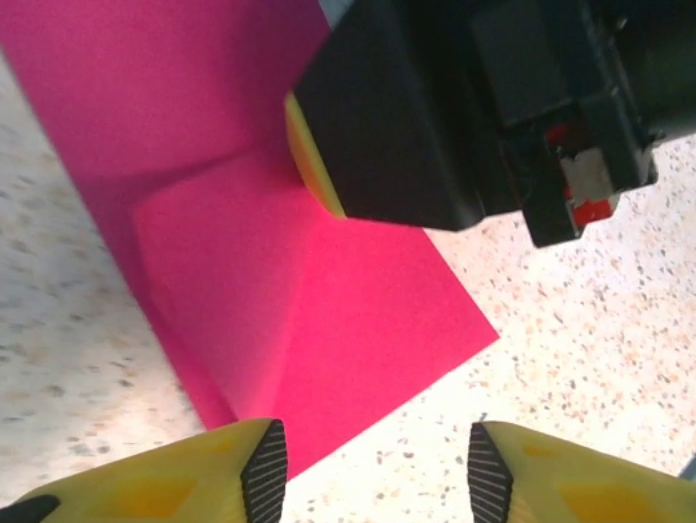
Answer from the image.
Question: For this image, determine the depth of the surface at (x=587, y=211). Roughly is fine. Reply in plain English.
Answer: Roughly 9 centimeters.

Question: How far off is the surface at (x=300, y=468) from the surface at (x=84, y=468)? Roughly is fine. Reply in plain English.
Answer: approx 6 centimeters

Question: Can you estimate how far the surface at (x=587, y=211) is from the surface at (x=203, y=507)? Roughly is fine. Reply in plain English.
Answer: About 8 centimeters apart.

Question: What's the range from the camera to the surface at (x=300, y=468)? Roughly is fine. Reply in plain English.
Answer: It's about 17 centimeters away.

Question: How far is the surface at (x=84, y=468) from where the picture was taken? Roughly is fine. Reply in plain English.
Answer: Close to 15 centimeters.

